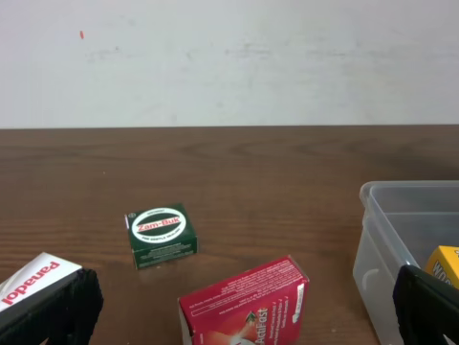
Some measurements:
Q: Which object is farther from the gripper's fingertips in 3D space, the green box at column 160, row 228 or the red box at column 245, row 311?
A: the green box
Q: What horizontal direction in the frame should the container at column 424, row 215 be shifted so that it lines up with the gripper?
A: left
Q: Is the container at column 424, row 215 farther from the camera or closer to it than the red box at column 245, row 311?
A: farther
